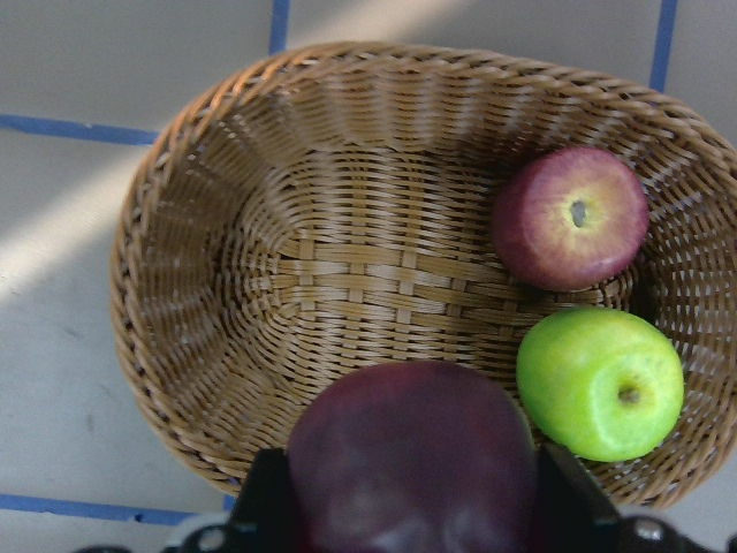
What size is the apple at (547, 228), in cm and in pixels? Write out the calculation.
Physical span ~ 7.5 cm
Opposite edges: (496, 251), (641, 189)
Span in the image = sqrt((641 - 496)**2 + (251 - 189)**2) = 158 px
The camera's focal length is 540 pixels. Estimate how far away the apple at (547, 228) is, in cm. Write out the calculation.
Distance from the camera = focal length * physical span / span in the image = 540 * 7.5 / 158 = 25.6 cm
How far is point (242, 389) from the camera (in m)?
0.302
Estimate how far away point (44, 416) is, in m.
0.316
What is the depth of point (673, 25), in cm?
31.4
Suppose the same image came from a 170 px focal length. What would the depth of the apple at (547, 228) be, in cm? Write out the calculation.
Distance from the camera = focal length * physical span / span in the image = 170 * 7.5 / 158 = 8.1 cm
